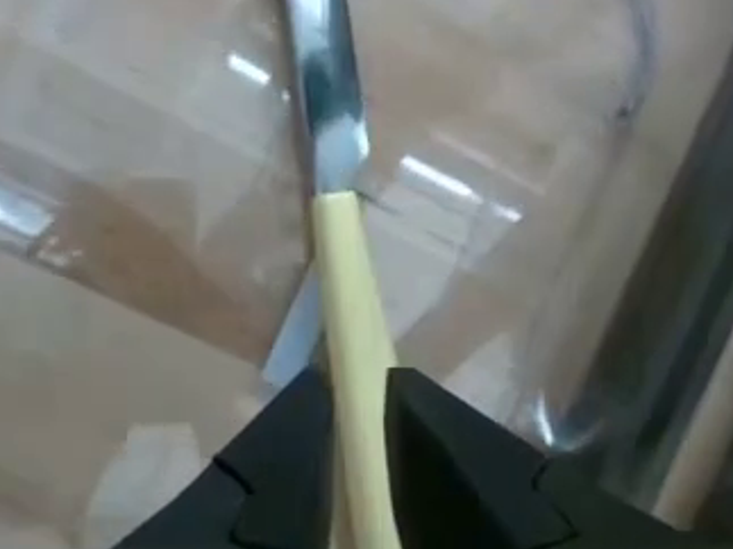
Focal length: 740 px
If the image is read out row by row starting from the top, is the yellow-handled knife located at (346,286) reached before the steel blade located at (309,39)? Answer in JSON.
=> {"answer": "no"}
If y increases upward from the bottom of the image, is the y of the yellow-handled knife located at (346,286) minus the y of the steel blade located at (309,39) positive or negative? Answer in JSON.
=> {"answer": "negative"}
